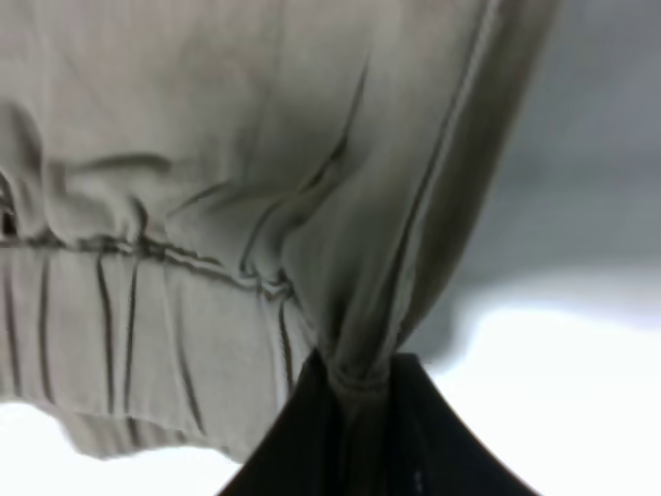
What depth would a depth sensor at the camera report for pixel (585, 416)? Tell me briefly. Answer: 17.1 centimeters or so.
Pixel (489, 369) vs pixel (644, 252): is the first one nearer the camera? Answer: nope
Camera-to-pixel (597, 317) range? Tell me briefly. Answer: The camera is 16.3 centimeters from pixel (597, 317).
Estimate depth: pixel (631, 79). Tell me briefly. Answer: About 14.3 centimeters.
